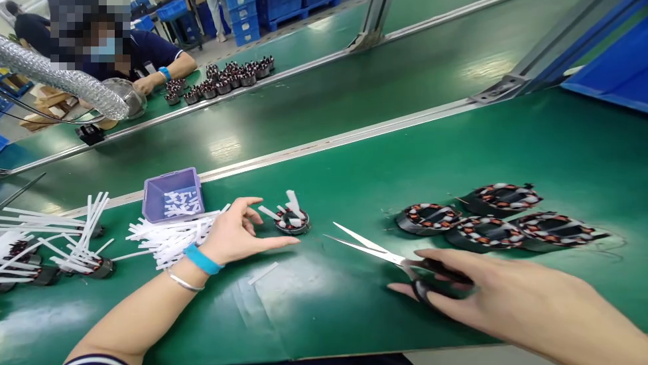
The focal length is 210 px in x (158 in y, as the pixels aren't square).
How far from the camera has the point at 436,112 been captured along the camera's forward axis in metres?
0.58

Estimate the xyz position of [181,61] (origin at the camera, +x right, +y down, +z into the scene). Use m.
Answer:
(-0.545, -0.700, 0.805)

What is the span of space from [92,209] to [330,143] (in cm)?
53.0

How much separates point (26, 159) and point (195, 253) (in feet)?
4.33

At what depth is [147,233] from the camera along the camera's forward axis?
0.30 m

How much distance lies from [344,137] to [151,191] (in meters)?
0.42

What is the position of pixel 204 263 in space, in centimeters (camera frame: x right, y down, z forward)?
(-12.8, 13.2, 22.0)

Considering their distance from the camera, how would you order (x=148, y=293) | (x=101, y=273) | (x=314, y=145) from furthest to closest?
(x=314, y=145)
(x=101, y=273)
(x=148, y=293)

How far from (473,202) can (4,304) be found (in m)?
0.87

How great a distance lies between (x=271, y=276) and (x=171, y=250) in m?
0.17

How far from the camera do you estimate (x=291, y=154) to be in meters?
0.49

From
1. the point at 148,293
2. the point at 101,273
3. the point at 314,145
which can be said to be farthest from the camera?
the point at 314,145

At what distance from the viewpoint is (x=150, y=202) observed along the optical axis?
0.32 meters

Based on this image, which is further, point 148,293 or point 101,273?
point 101,273

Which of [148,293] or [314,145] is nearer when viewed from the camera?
[148,293]

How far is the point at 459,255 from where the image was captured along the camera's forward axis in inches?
11.37

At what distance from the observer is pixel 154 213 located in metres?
0.32

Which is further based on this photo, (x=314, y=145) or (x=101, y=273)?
(x=314, y=145)

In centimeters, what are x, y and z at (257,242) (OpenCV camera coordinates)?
(-7.2, 9.9, 26.1)

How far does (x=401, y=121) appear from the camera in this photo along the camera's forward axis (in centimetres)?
55.7

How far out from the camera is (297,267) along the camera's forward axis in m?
0.32

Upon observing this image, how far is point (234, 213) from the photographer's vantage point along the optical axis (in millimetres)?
262

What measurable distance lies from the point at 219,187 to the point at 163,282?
0.27m
